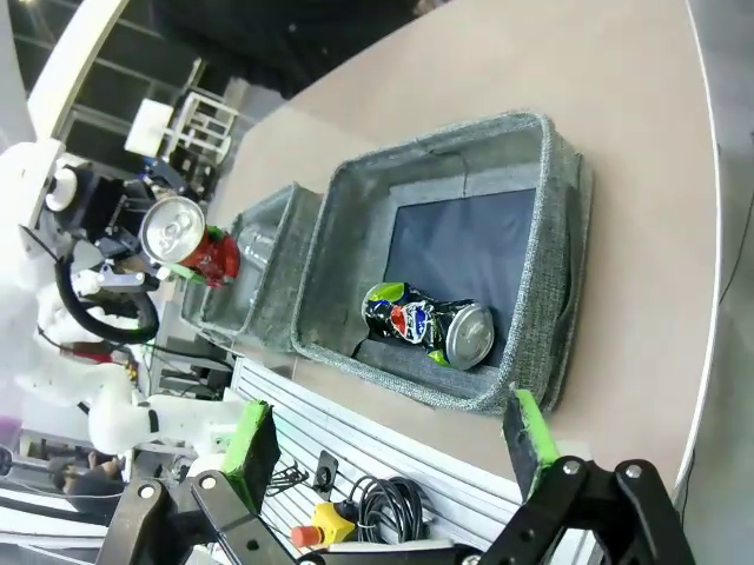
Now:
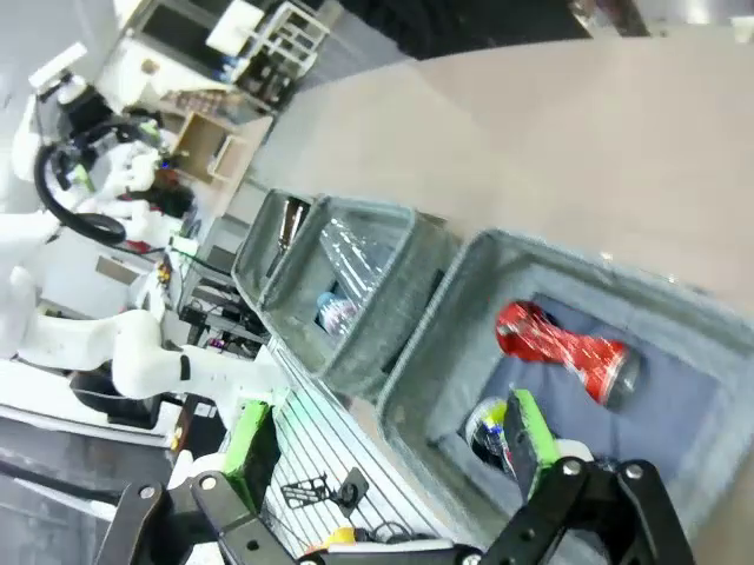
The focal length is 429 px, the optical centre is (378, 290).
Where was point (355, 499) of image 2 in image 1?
[329, 480]
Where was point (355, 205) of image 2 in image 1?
[258, 208]
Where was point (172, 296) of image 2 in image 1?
[142, 389]
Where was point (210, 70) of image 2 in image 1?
[134, 175]
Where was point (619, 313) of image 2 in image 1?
[456, 187]
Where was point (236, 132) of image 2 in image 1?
hidden
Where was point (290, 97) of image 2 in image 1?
[214, 184]
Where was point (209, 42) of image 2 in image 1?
[127, 148]
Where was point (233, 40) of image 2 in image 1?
[150, 141]
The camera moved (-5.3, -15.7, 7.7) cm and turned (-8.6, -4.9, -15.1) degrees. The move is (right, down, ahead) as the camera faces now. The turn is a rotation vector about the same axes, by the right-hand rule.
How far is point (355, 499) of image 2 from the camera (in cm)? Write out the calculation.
Match in image 1: (329, 480)
Lens distortion: too large to triangulate
Depth: about 68.5 cm
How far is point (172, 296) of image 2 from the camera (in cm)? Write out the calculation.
Match in image 1: (142, 389)
Lens distortion: too large to triangulate
Depth: about 244.8 cm
